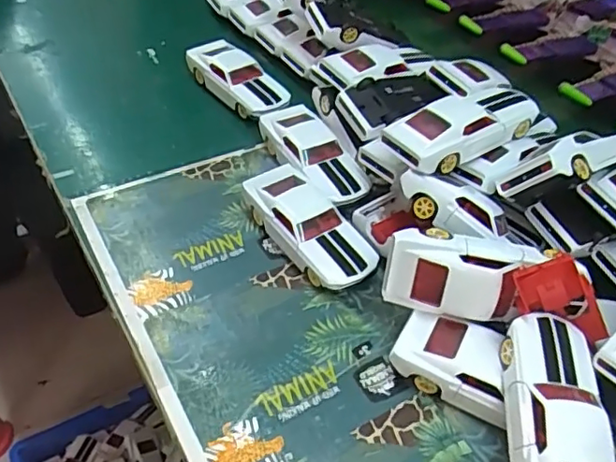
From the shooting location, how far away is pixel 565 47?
706mm

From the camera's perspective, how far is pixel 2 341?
1.305 metres

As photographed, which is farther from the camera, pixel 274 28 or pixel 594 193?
pixel 274 28

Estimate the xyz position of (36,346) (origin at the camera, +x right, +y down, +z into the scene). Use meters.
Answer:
(-0.603, 0.257, 1.295)

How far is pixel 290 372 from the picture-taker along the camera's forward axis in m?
0.393

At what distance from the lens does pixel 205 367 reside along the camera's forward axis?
39.3 cm

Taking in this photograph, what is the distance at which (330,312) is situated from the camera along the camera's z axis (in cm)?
43.3

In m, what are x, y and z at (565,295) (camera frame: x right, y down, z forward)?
(0.161, 0.040, 0.363)

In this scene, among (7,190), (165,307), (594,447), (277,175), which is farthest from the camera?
(7,190)

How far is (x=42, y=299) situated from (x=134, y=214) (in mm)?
1024

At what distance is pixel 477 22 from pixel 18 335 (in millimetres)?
1154

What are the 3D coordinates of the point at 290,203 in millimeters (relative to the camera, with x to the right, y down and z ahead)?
(-14, -22, 465)

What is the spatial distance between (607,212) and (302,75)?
1.110 feet

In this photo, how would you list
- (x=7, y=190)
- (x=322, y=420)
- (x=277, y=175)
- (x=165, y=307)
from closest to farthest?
(x=322, y=420) < (x=165, y=307) < (x=277, y=175) < (x=7, y=190)

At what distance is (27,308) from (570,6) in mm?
1254

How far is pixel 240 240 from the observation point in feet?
1.566

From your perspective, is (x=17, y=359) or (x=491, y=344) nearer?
(x=491, y=344)

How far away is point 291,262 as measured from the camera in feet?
1.512

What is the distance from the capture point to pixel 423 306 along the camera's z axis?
39.6cm

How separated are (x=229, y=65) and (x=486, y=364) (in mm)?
408

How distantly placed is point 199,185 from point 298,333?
182mm

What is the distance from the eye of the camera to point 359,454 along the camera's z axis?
1.172 feet

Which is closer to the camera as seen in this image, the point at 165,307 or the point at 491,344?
the point at 491,344
